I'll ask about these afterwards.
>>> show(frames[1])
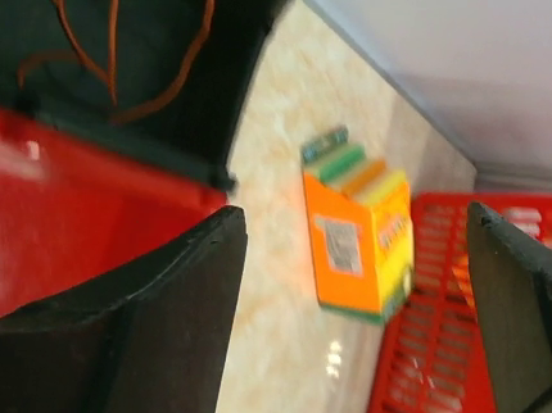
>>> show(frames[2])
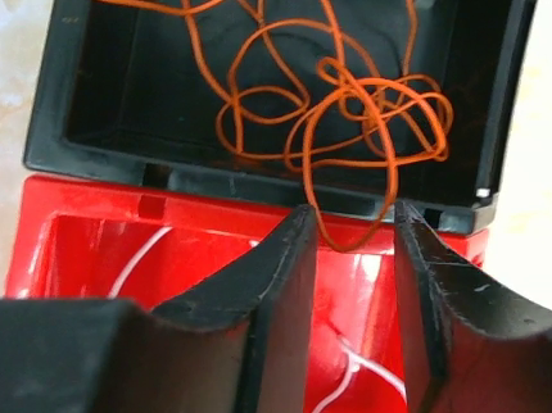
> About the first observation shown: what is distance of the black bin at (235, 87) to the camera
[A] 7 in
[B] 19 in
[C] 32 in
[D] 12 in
D
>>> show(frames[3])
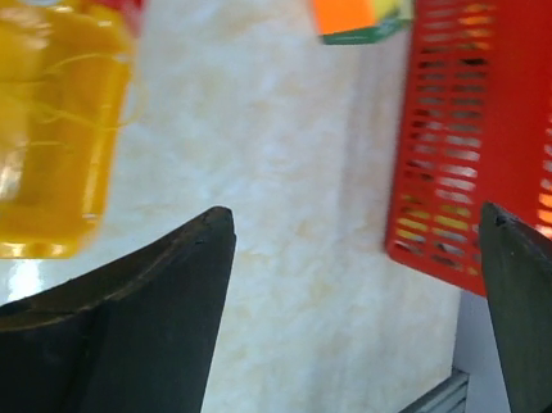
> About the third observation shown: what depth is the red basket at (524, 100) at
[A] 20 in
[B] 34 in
A
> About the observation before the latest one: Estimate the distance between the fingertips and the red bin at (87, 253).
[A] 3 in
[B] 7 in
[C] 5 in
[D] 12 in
C
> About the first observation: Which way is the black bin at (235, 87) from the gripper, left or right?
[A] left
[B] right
A
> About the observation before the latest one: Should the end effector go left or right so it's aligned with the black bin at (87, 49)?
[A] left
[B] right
A
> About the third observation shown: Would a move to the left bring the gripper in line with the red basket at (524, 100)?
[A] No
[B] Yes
A
